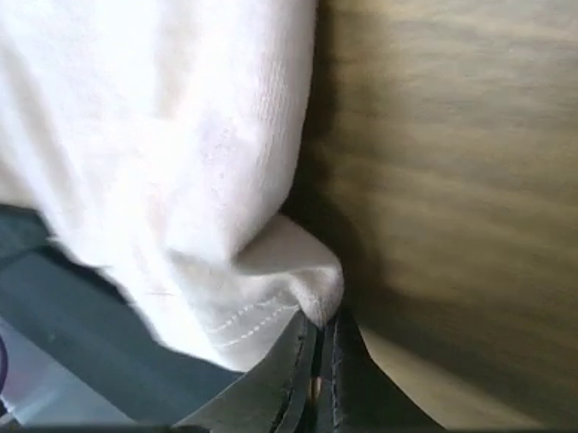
From the viewpoint of this photo, the spot at pixel (289, 268) is 0.136 meters away.
Of the spot at pixel (386, 133) and the spot at pixel (258, 210), the camera is farther from the spot at pixel (258, 210).
The spot at pixel (289, 268) and the spot at pixel (364, 398) sit about 0.055 meters from each other.
Measured point to point, the spot at pixel (136, 203) and the spot at pixel (189, 107) are 0.056 meters apart.
